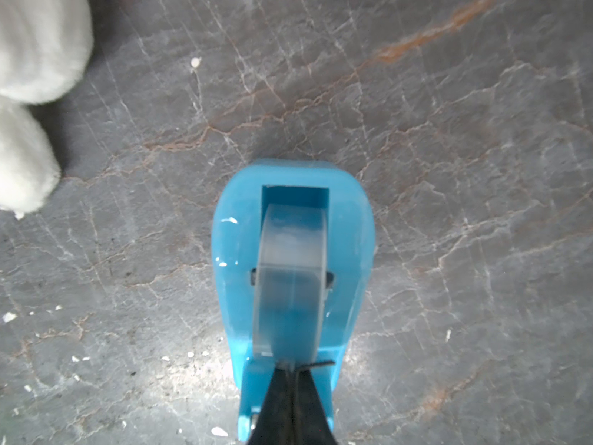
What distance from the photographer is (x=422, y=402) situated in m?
0.137

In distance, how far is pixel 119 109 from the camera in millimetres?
111

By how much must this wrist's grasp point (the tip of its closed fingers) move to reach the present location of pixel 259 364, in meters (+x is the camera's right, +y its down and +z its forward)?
(-0.016, 0.004, 0.007)

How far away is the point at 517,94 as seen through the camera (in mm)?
112

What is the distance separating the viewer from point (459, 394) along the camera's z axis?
136 mm

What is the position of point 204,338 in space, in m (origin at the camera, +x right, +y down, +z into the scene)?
(-0.048, 0.056, 0.129)

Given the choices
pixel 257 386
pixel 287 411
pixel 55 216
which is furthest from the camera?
pixel 55 216

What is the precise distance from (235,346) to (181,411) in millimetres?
69

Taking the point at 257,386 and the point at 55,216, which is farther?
the point at 55,216

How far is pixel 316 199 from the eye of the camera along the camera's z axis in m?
0.081

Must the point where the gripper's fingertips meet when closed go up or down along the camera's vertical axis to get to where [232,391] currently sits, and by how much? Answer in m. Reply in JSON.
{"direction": "down", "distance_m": 0.034}

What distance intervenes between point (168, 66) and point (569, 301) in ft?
0.731

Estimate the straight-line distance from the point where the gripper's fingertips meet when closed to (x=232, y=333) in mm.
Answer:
28

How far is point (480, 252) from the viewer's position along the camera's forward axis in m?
0.124

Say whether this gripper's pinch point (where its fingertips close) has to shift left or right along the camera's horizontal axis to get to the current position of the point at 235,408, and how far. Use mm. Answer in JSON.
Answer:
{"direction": "left", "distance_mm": 34}

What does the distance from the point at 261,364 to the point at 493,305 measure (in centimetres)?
12.0

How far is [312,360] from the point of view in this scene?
0.261 feet

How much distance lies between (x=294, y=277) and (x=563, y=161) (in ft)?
0.465

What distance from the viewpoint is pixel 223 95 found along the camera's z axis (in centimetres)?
11.1

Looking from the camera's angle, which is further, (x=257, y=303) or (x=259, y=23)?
(x=259, y=23)

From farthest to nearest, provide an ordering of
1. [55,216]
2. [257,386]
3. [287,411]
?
[55,216] > [257,386] > [287,411]

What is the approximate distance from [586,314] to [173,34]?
0.782 feet

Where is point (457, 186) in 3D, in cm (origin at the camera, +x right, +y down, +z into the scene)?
(7.7, -1.6, 11.8)

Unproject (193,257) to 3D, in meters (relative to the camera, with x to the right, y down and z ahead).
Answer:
(-0.050, 0.016, 0.122)

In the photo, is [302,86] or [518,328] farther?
[518,328]

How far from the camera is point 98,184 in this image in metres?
0.116

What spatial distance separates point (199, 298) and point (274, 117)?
0.090 metres
